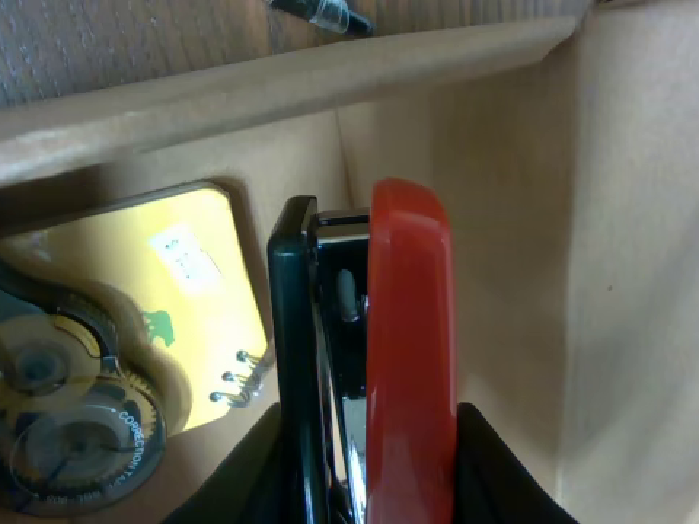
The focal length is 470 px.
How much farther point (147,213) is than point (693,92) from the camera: 41 millimetres.
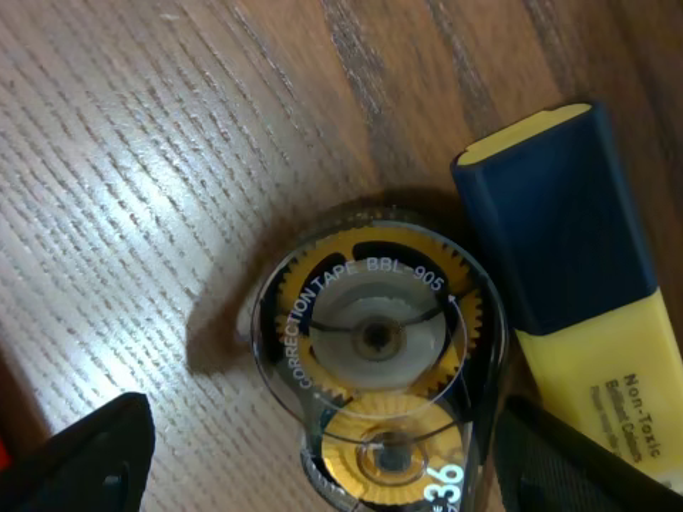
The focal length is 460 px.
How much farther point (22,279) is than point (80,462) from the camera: 32 millimetres.
